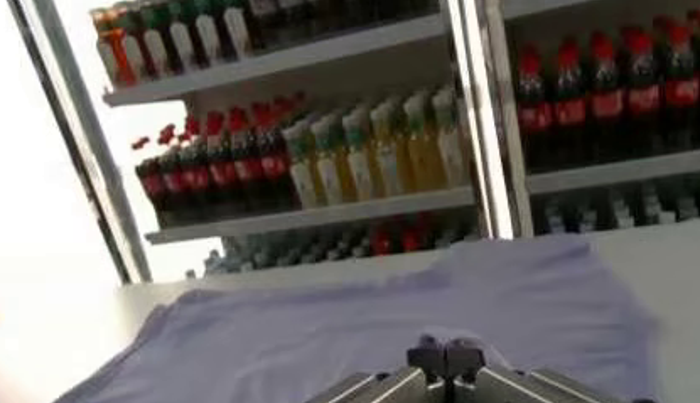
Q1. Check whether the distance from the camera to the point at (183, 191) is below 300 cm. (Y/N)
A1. Y

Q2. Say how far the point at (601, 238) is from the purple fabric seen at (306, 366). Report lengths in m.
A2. 0.354 m

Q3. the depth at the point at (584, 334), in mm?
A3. 434 mm

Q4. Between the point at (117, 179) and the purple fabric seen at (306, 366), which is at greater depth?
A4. the point at (117, 179)

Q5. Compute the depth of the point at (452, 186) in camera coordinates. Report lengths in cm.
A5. 120.9 cm

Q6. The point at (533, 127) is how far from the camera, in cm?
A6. 110.5 cm

